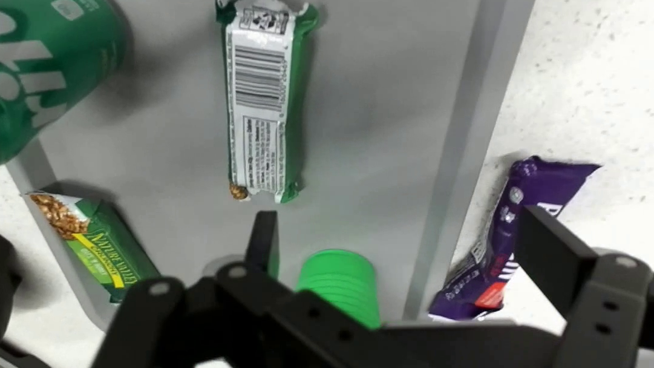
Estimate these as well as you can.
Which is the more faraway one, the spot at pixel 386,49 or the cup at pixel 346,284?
It's the cup at pixel 346,284.
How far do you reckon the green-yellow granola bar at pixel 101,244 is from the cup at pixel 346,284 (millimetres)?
Around 181 millimetres, point to point.
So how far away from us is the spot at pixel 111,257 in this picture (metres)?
That's 0.330 metres.
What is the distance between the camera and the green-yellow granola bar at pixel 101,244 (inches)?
Somewhere near 12.6 inches.
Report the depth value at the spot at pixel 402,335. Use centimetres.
It's roughly 9.2 centimetres from the lens.
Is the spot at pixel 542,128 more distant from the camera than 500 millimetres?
no
